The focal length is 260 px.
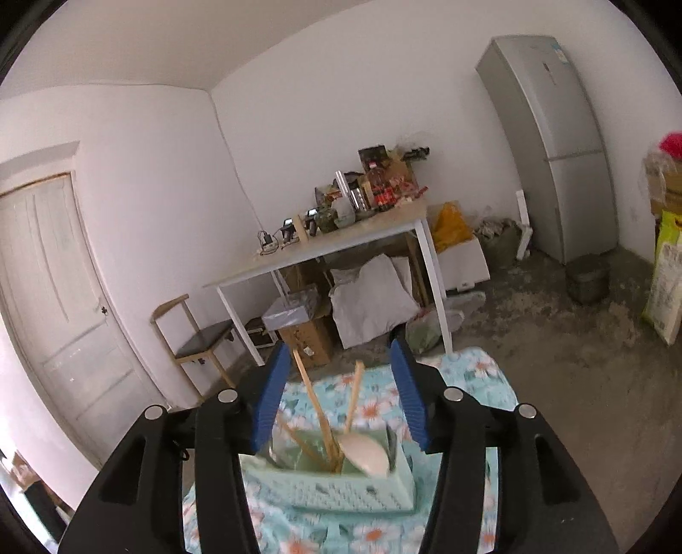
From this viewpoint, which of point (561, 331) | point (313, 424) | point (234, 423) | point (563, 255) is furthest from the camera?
point (563, 255)

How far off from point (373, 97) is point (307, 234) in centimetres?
141.2

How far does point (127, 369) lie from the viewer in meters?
1.316

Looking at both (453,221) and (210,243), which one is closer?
(453,221)

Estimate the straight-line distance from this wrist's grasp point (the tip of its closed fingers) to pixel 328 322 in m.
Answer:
1.522

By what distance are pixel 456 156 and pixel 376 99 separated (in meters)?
0.812

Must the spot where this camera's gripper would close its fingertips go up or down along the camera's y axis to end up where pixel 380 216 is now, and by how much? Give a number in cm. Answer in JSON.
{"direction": "up", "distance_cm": 35.0}

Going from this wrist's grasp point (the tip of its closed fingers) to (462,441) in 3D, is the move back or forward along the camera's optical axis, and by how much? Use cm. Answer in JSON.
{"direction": "back", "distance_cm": 7.1}

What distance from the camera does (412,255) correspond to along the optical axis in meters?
1.657

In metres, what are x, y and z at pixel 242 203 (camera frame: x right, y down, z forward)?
(-0.974, -0.800, 2.486)

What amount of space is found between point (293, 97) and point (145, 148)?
4.586 ft

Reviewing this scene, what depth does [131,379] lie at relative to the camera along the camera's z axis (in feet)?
4.329

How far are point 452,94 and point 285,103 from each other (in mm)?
1497

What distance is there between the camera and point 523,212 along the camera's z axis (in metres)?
1.623

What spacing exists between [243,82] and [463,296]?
284.8 cm

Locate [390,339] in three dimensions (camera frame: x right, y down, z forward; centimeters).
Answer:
(31.0, 34.0, 151.3)

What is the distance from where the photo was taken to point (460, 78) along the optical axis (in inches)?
58.82

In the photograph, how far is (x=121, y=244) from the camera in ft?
4.363

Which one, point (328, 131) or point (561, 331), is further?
point (328, 131)

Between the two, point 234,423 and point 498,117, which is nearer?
point 234,423

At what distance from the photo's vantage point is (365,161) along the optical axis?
1.704 metres

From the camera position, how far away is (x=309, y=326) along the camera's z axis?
57.73 inches

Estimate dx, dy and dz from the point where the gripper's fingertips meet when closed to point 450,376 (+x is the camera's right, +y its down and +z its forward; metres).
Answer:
(0.198, 0.132, 0.284)

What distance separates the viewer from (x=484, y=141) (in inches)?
65.00

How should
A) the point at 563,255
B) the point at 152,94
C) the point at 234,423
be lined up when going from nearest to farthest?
the point at 234,423, the point at 563,255, the point at 152,94

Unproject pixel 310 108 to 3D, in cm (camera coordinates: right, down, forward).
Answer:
(-24.6, -156.6, 198.7)

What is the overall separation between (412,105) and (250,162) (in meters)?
1.653
